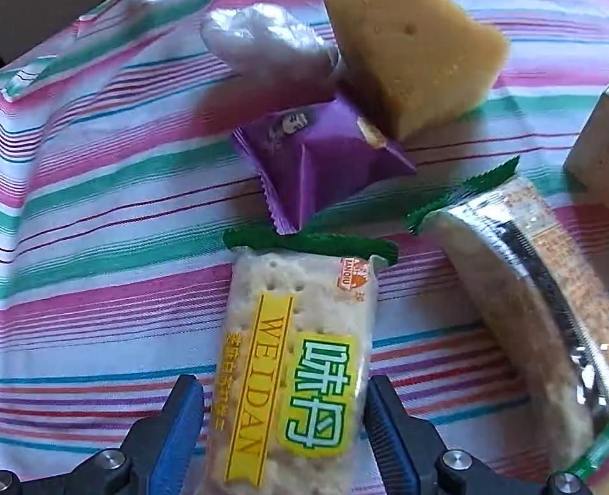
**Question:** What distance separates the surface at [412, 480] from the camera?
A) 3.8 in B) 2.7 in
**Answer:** B)

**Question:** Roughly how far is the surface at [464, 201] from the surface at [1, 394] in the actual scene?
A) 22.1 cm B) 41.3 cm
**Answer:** A)

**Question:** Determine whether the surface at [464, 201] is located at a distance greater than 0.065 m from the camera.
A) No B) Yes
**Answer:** B)

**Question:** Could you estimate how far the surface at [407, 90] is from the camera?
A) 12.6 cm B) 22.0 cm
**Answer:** A)

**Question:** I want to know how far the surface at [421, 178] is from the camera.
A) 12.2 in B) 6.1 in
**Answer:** B)

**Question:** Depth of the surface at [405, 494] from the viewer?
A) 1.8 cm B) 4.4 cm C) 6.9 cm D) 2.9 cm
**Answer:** C)

